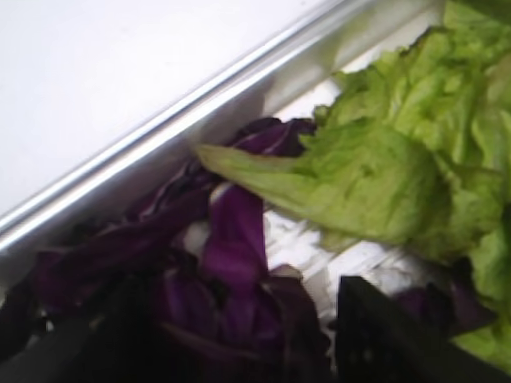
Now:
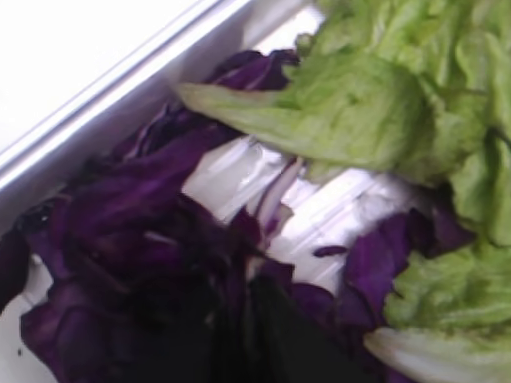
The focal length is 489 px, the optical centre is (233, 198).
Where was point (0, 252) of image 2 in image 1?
[7, 304]
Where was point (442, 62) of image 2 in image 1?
[458, 138]
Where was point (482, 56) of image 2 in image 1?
[498, 133]
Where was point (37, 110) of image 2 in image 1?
[59, 166]
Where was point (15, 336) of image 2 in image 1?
out of view
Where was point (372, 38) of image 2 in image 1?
[389, 111]
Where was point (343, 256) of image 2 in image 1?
hidden
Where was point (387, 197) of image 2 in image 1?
[404, 270]
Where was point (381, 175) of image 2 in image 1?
[395, 249]
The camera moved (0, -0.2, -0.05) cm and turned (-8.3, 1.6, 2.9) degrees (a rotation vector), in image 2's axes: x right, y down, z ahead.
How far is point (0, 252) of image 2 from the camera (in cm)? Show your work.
Match in image 1: (7, 304)
Lens distortion: small
With the camera's turn undone = (7, 304) rotated by (8.3, -1.6, -2.9) degrees = (-1, 244)
Parallax in y = 244 - 252 = -8 px, too small to triangulate
Estimated depth ~ 12.7 cm
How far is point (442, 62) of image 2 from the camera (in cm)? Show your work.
Match in image 1: (458, 138)
Lens distortion: small
With the camera's turn undone = (458, 138) rotated by (8.3, -1.6, -2.9) degrees = (443, 54)
Parallax in y = 54 - 62 = -8 px, too small to triangulate
Estimated depth ~ 12.3 cm
